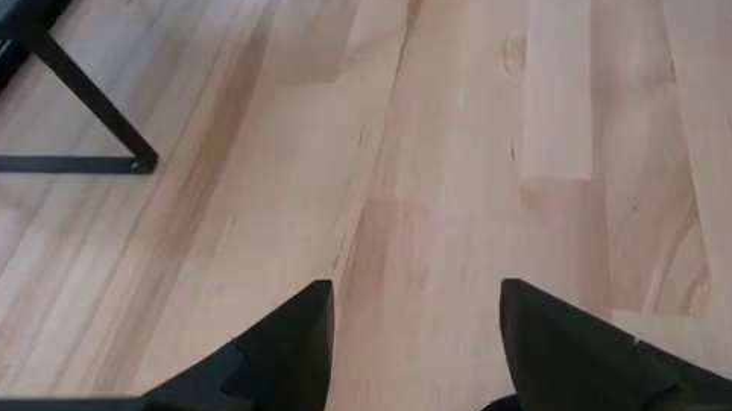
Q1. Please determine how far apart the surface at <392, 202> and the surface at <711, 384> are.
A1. 9.8 inches

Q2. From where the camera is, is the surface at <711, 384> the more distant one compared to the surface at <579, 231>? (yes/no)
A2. no

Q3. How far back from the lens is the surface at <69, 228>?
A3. 14.0 inches

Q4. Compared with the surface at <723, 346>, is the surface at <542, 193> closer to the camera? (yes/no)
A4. no

